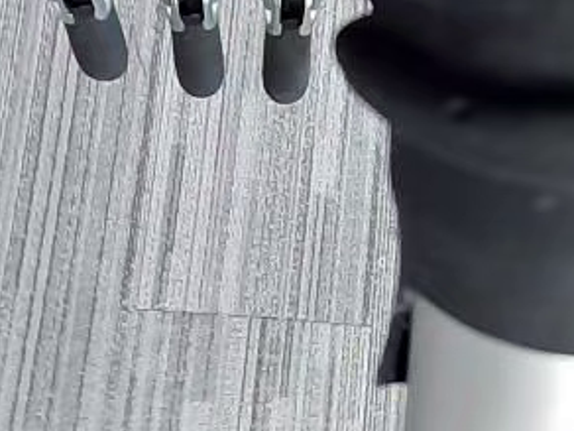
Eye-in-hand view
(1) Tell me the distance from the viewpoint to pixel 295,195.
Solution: 713mm
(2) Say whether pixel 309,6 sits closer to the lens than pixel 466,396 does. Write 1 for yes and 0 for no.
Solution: 0
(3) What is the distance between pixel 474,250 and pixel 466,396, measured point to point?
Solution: 46mm
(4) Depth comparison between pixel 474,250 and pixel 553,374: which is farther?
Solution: pixel 553,374
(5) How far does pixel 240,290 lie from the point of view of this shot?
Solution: 668mm
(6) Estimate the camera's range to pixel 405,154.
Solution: 66mm
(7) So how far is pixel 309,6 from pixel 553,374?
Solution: 91mm
